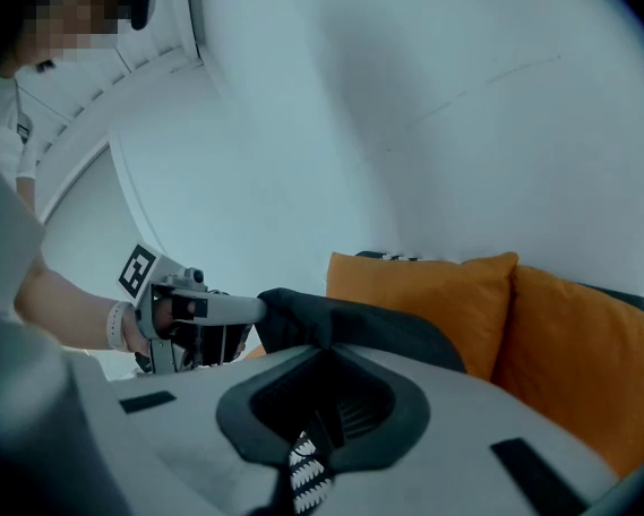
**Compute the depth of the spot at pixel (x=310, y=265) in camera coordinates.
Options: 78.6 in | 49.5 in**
49.5 in

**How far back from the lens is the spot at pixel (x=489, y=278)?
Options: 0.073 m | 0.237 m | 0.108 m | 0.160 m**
0.160 m

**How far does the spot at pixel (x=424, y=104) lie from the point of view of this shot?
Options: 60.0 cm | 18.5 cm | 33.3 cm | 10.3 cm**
18.5 cm

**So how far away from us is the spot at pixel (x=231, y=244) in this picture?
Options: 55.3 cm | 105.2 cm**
105.2 cm

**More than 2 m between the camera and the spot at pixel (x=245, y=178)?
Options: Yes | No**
No

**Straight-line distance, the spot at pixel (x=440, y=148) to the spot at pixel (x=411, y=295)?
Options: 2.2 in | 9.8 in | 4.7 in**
9.8 in

